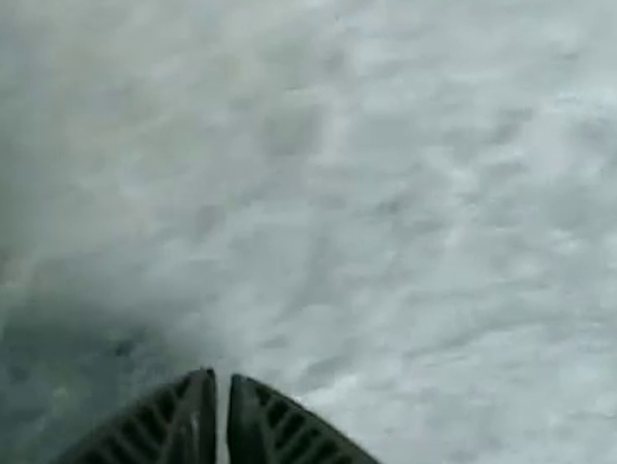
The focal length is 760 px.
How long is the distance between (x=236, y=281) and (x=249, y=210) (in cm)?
1.7

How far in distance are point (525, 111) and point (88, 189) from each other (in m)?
0.107

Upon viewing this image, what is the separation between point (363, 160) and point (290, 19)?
44 millimetres

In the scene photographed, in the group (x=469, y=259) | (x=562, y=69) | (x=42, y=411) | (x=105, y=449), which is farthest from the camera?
(x=562, y=69)

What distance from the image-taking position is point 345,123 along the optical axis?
7.30 inches

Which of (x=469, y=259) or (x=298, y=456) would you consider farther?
(x=469, y=259)

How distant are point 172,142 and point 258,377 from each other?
0.197ft

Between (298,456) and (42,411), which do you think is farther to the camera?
(42,411)

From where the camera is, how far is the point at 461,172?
0.183m

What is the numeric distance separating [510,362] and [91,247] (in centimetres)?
9.5

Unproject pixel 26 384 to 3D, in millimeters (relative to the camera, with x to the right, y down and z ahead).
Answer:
(-59, 32, 155)

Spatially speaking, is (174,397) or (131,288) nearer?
(174,397)

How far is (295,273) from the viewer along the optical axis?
0.169 m

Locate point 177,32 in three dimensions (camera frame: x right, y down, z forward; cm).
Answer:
(-3.3, -5.0, 19.2)

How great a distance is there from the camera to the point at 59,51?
0.614ft

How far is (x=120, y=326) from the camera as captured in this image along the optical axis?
0.161 meters

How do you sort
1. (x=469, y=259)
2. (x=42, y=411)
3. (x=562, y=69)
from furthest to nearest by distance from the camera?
1. (x=562, y=69)
2. (x=469, y=259)
3. (x=42, y=411)

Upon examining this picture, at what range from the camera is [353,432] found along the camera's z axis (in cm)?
15.6

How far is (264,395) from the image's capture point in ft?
0.404

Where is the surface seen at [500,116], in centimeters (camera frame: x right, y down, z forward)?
(4.7, -2.8, 19.0)

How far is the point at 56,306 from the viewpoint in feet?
0.531

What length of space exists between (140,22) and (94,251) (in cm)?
6.3

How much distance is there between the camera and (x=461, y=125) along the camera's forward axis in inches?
7.39
